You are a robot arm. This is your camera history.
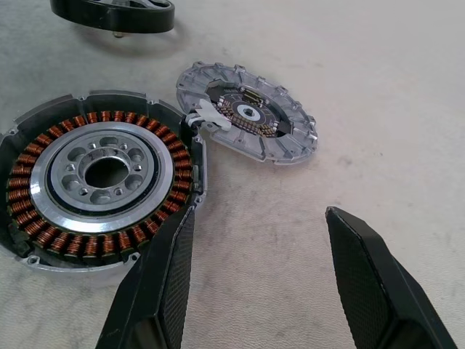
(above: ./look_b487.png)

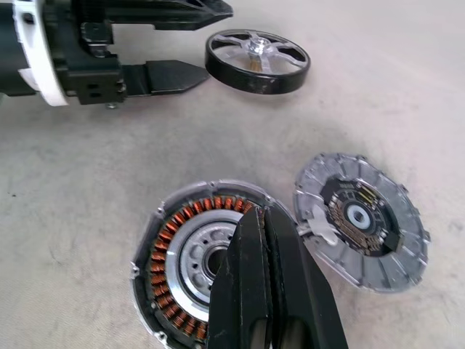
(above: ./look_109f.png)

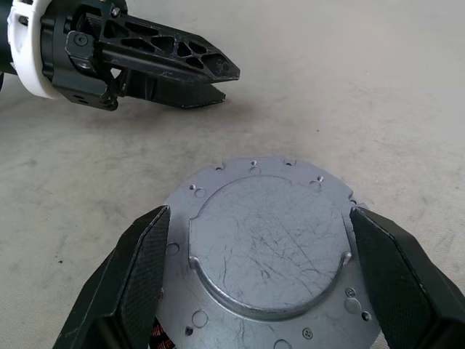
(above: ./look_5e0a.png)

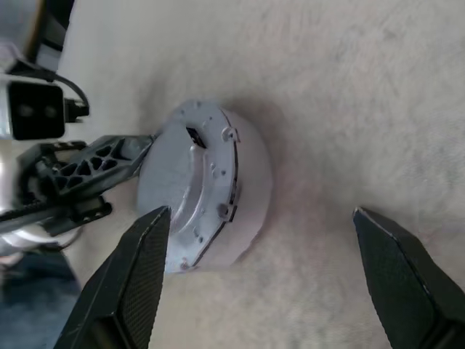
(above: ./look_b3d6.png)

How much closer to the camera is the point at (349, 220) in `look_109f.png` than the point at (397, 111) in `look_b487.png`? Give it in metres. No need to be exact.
0.06 m
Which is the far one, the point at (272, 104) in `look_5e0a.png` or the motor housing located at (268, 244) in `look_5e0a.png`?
the point at (272, 104) in `look_5e0a.png`
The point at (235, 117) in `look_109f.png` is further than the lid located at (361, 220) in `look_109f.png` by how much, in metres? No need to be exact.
0.05 m
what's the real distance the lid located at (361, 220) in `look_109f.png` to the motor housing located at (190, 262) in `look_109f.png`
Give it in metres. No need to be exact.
0.10 m
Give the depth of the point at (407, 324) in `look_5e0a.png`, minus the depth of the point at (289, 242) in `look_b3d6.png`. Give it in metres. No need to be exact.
-0.06 m
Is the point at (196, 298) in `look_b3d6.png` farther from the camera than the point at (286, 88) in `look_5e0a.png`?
nope
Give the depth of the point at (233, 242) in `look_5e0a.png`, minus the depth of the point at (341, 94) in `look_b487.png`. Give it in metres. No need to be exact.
-0.13 m
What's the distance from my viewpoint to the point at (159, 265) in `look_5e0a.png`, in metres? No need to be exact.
0.09 m
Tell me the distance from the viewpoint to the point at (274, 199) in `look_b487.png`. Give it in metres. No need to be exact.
0.16 m
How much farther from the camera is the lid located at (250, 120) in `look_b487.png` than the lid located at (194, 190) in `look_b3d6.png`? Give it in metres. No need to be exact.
0.04 m
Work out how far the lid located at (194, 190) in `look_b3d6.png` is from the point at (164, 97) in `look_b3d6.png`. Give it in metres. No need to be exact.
0.14 m
